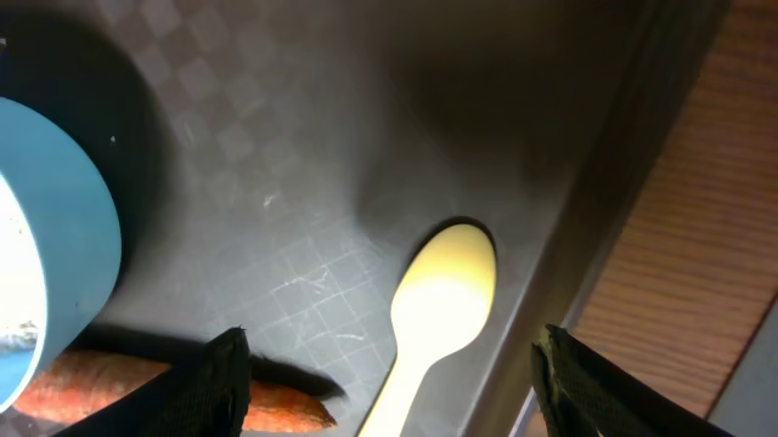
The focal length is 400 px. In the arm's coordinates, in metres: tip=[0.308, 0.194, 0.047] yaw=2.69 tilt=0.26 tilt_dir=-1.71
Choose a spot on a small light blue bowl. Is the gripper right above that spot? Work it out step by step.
Small light blue bowl: at (50, 174)
Spot straight below the gripper: (397, 286)
Gap right in the image ~ -0.105 m
Gap up in the image ~ 0.042 m
Image right, in the arm's axes = (cos(yaw), sin(yaw)) = (cos(2.69), sin(2.69)) = (-0.900, 0.436)
Image up, in the arm's axes = (-sin(yaw), cos(yaw)) = (-0.436, -0.900)
Move = gap right * image right + gap up * image up = -0.105 * (-0.900, 0.436) + 0.042 * (-0.436, -0.900) = (0.076, -0.084) m
Goal = tip + move = (0.308, 0.194) + (0.076, -0.084) = (0.384, 0.110) m
Distance to move = sqrt(0.076**2 + (-0.084)**2) = 0.113 m
Lined up (within 0.02 m)? 0.113 >= 0.02, so no
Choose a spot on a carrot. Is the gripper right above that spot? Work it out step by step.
Carrot: at (90, 378)
Spot straight below the gripper: (397, 286)
Gap right in the image ~ -0.119 m
Gap up in the image ~ -0.039 m
Image right, in the arm's axes = (cos(yaw), sin(yaw)) = (cos(2.69), sin(2.69)) = (-0.900, 0.436)
Image up, in the arm's axes = (-sin(yaw), cos(yaw)) = (-0.436, -0.900)
Move = gap right * image right + gap up * image up = -0.119 * (-0.900, 0.436) + (-0.039) * (-0.436, -0.900) = (0.124, -0.017) m
Goal = tip + move = (0.308, 0.194) + (0.124, -0.017) = (0.432, 0.177) m
Distance to move = sqrt(0.124**2 + (-0.017)**2) = 0.125 m
Lined up (within 0.02 m)? 0.125 >= 0.02, so no
